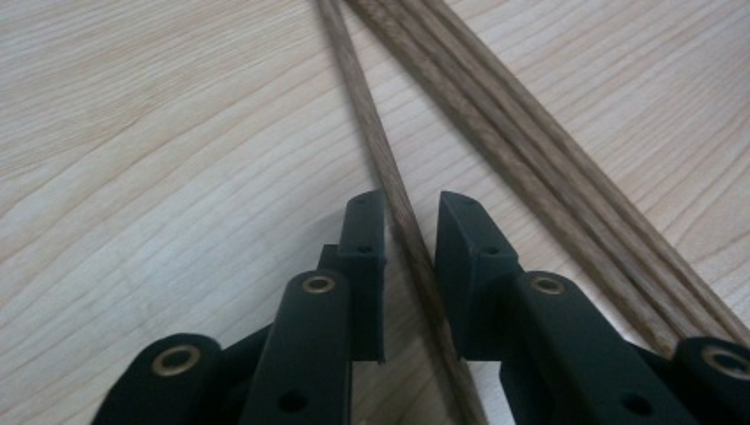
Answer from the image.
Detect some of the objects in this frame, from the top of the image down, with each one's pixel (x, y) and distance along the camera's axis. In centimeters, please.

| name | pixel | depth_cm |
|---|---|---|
| brown wooden stick | [598, 218] | 11.5 |
| brown wooden stick | [658, 247] | 11.6 |
| brown wooden stick | [634, 305] | 10.7 |
| brown wooden stick | [471, 409] | 9.8 |

